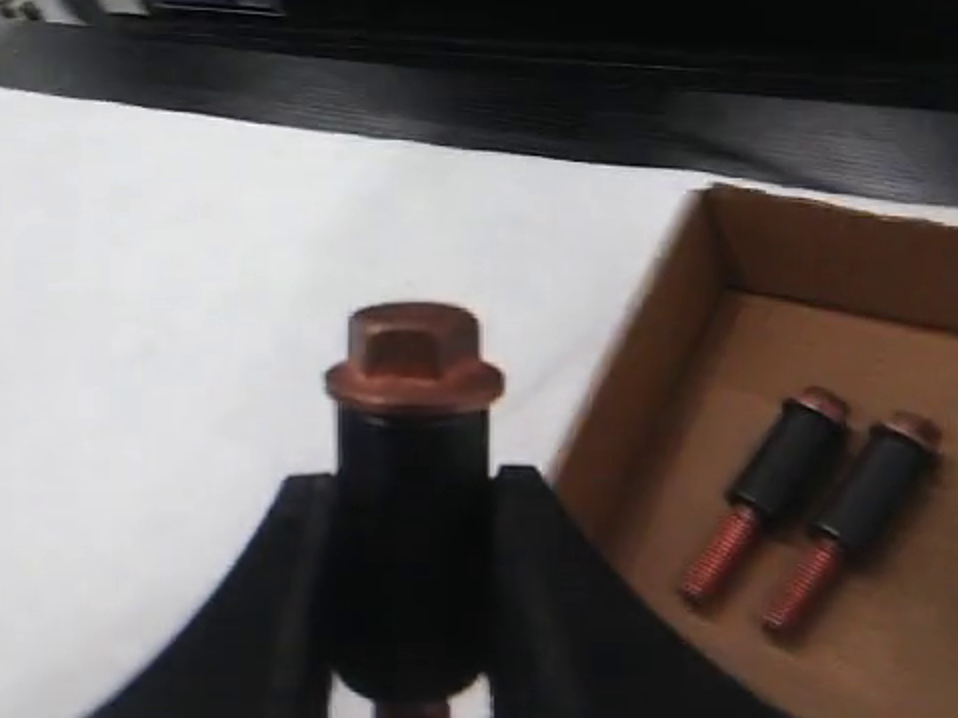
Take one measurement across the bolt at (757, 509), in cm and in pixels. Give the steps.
Physical span ≈ 9.5 cm
Edge pixels: (696, 605), (833, 394)
Apparent span = sqrt((833 - 696)^2 + (605 - 394)^2) = 252 px
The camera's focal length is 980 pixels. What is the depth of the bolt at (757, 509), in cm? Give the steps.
Depth = focal length * physical span / apparent span = 980 * 9.5 / 252 = 36.9 cm
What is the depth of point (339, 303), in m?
0.529
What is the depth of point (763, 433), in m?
0.380
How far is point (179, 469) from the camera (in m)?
0.475
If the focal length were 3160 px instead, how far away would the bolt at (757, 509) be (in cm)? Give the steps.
Depth = focal length * physical span / apparent span = 3160 * 9.5 / 252 = 119.1 cm
